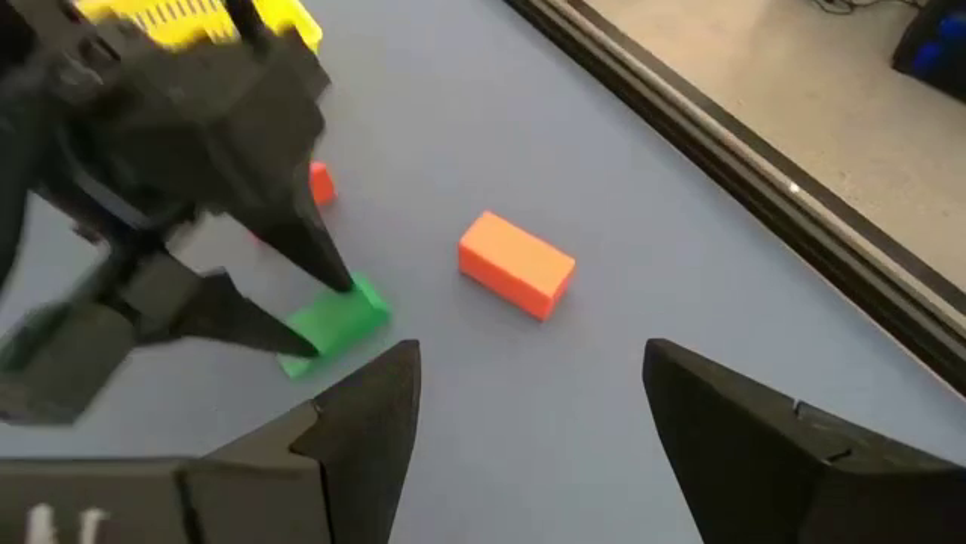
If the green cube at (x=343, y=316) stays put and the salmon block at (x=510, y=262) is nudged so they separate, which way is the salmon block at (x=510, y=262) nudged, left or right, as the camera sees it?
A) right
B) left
A
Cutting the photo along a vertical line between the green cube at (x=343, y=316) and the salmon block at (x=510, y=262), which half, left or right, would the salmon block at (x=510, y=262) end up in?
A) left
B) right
B
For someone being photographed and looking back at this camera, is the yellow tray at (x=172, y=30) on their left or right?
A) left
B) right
B
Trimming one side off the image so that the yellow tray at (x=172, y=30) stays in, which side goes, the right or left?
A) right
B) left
A
